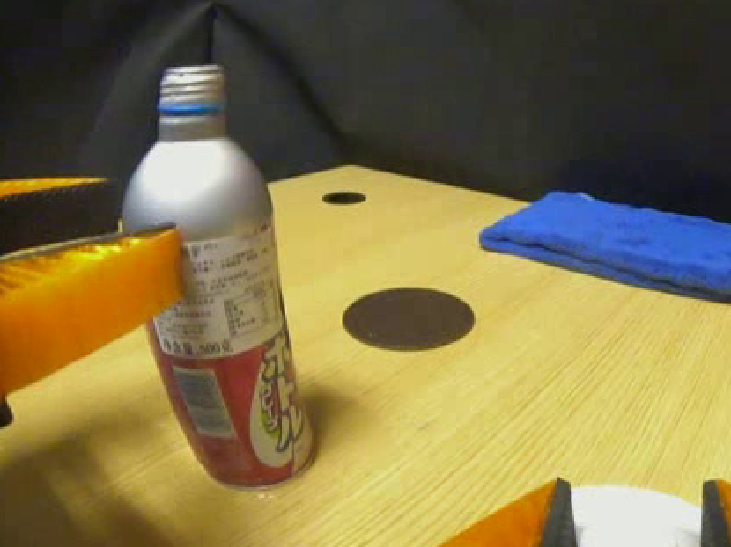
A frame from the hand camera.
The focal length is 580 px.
pixel (703,320) z-depth: 38.2 cm
est. distance pixel (703,320) to pixel (656,329): 4.8 cm
depth margin pixel (328,456) over pixel (328,540): 5.6 cm
straight-line distance pixel (575,182) to pixel (243,347): 51.2 cm
dist pixel (328,540) to pixel (659,236): 43.5 cm
depth to pixel (243,347): 23.4 cm
pixel (656,329) distance to camera: 37.9 cm
